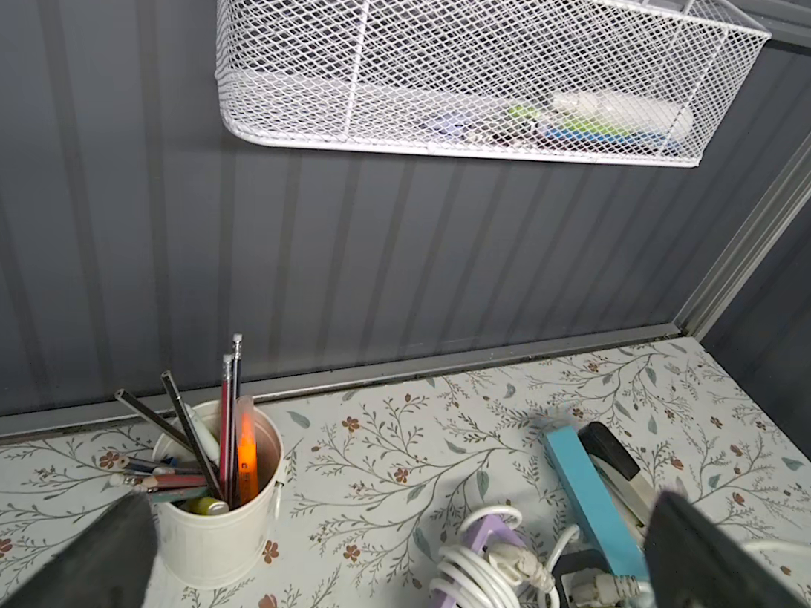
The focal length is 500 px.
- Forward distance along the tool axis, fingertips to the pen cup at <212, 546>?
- Estimated 17.3 cm.
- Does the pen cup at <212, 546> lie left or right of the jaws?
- For the pen cup at <212, 546>, it's left.
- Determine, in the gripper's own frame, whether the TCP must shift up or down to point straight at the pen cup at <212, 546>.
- It's down.
